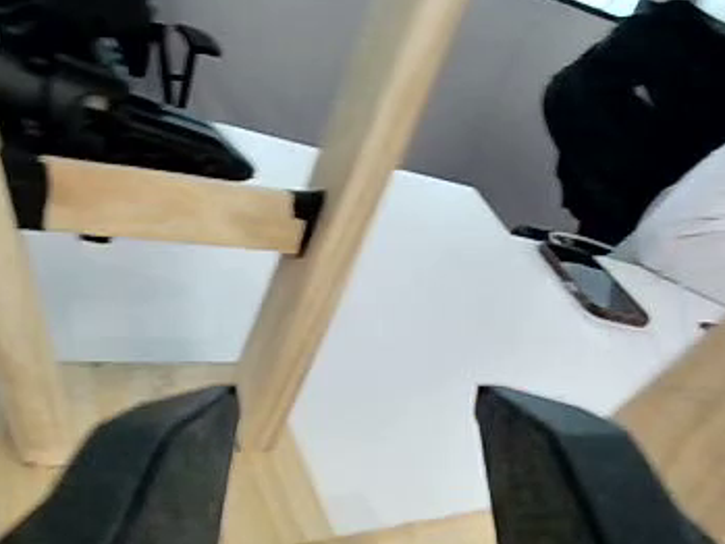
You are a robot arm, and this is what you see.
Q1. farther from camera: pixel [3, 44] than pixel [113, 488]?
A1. yes

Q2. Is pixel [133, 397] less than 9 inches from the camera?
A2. no

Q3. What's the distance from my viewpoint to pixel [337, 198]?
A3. 10 inches

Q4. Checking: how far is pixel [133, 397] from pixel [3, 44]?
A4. 7 inches

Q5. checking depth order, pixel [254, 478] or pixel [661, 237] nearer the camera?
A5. pixel [254, 478]

